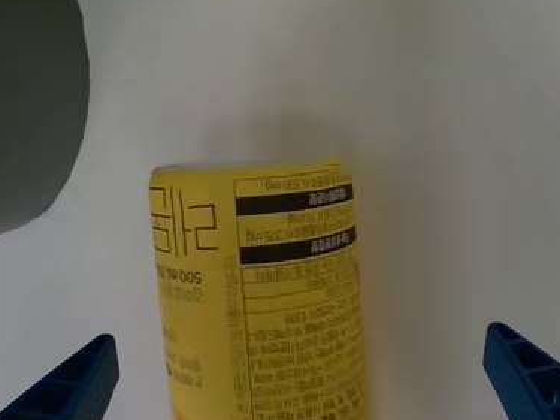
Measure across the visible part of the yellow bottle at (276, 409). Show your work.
Real span: about 5.8 cm
Opposite edges: (174, 416), (366, 403)
Span in pixels = sqrt((366 - 174)^2 + (416 - 403)^2) = 192 px
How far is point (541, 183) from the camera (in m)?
0.18
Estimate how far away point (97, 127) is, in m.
0.27
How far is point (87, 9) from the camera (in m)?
0.26
